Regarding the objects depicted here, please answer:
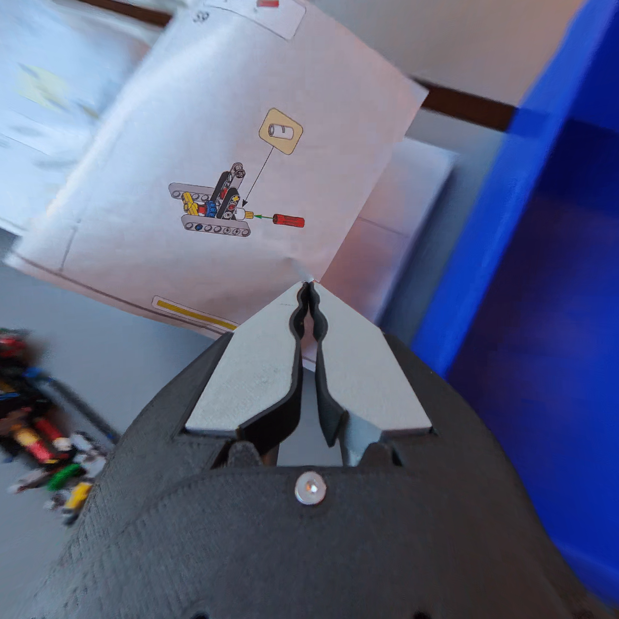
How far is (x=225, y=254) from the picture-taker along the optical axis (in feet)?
0.488

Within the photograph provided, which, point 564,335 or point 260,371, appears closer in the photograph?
point 260,371

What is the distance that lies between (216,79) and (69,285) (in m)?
0.140

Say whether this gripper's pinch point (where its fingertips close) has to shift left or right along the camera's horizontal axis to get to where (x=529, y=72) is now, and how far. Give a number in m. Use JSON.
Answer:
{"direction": "right", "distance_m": 0.165}

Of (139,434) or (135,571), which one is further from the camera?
(139,434)

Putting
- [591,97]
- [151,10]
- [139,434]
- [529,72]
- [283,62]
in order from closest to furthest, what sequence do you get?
[139,434]
[283,62]
[591,97]
[529,72]
[151,10]

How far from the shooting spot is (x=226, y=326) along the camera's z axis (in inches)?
6.20

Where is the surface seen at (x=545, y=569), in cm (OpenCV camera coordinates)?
(3.9, 4.3, 4.3)

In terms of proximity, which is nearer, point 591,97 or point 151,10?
point 591,97

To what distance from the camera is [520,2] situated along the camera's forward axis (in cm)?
19.5

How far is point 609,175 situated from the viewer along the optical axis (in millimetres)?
184

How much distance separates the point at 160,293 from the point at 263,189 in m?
0.085

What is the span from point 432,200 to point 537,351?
5.34 inches

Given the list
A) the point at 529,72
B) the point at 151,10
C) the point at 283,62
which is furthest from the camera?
the point at 151,10

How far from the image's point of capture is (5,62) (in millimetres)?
249

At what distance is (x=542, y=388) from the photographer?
18.9cm

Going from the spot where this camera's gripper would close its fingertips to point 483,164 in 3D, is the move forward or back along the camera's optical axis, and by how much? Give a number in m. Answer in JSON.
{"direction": "forward", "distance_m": 0.044}

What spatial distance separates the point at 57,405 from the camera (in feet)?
0.787

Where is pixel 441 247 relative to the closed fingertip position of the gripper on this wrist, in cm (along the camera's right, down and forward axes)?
(10.2, -3.3, 4.7)

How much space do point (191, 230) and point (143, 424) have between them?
11.1 centimetres

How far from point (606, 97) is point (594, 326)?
15.1 cm

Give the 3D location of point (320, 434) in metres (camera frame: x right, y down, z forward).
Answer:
(0.009, 0.101, 0.209)

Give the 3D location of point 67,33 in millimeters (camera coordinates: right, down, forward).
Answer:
(-215, -246, 231)

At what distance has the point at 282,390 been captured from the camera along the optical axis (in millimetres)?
74

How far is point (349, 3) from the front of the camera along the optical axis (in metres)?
0.213

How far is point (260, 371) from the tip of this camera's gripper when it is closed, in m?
0.081

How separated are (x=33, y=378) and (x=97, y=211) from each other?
204 millimetres
